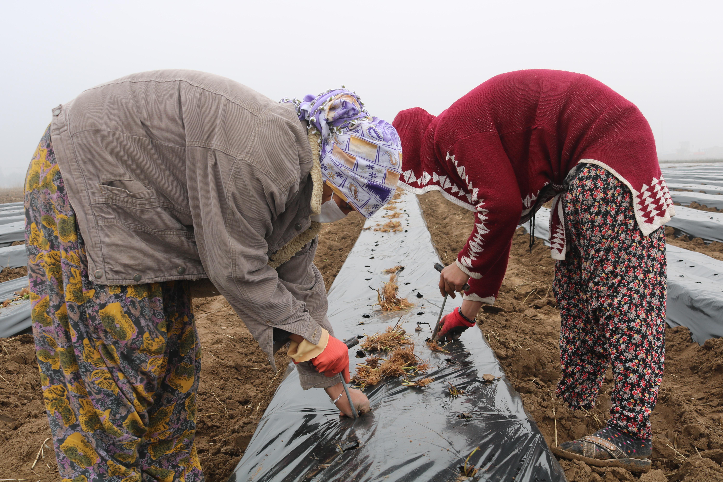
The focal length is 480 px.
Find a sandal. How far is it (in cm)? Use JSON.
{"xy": [600, 454], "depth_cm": 128.7}
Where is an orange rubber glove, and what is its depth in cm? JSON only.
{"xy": [333, 359], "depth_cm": 119.6}
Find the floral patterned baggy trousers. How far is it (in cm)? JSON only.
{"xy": [609, 303], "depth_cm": 131.9}
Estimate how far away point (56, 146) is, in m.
0.971
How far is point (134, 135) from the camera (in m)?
0.994
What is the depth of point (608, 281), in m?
1.316
